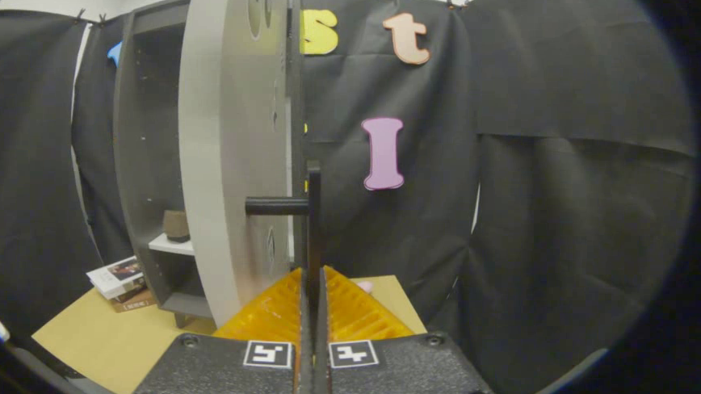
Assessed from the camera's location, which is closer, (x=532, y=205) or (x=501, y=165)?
(x=532, y=205)

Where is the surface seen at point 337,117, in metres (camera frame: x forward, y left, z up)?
(0.922, 0.043, 0.331)

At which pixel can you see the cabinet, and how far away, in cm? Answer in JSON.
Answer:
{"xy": [140, 140], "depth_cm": 45.3}

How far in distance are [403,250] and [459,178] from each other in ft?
1.438

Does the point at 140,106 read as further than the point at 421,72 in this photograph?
No

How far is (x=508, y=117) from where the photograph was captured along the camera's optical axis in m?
0.846

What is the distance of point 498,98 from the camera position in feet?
2.859

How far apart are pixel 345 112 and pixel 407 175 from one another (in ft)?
1.245

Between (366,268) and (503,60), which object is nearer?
(503,60)

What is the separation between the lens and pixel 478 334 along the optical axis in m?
0.985

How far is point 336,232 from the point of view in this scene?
3.498 feet

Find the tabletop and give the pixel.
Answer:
[107, 342]

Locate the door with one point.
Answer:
(234,116)

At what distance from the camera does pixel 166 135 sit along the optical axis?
1.863 feet

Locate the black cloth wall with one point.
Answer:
[551,157]

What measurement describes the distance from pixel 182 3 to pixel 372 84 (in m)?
0.737

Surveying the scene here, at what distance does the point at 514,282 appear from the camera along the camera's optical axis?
0.859 meters

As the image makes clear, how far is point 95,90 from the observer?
66.6cm

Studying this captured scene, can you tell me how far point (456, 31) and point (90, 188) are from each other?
190.5cm

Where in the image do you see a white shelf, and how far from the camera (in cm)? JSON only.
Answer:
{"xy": [170, 245], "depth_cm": 50.7}

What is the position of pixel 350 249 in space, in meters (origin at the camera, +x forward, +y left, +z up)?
(1.110, -0.003, -0.259)

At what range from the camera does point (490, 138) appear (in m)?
0.976
